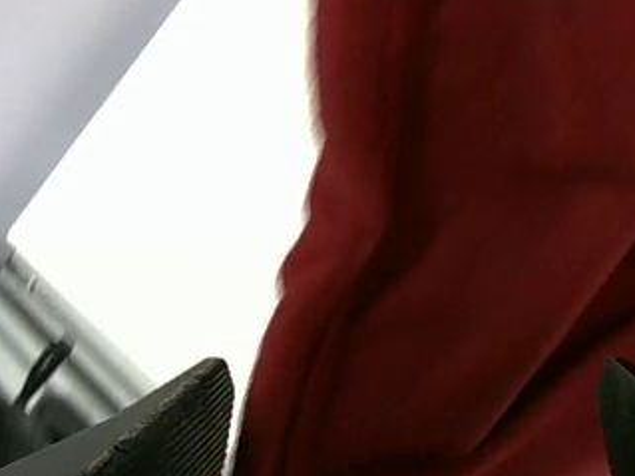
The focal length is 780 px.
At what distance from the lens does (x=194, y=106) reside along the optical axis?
0.636m

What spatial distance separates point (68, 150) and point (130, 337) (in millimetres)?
208

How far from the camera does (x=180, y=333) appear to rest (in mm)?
543

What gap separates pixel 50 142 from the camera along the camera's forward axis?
724 mm

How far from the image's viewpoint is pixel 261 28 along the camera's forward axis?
24.89 inches

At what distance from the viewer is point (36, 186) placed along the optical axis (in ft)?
2.408

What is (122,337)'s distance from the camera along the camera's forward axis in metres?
0.571

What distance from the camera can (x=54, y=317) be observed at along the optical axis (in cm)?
61.8

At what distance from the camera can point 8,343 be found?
24.84 inches

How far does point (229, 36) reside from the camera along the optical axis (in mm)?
648

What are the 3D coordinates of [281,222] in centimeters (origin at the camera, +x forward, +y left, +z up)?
(53.7, 2.3, 1.0)

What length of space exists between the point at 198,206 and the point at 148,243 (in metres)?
0.048

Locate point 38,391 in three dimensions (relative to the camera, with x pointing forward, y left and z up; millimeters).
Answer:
(583, 198, -111)

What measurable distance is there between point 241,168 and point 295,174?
4.9 cm

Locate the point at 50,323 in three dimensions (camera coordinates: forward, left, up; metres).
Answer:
(0.618, 0.200, -0.066)
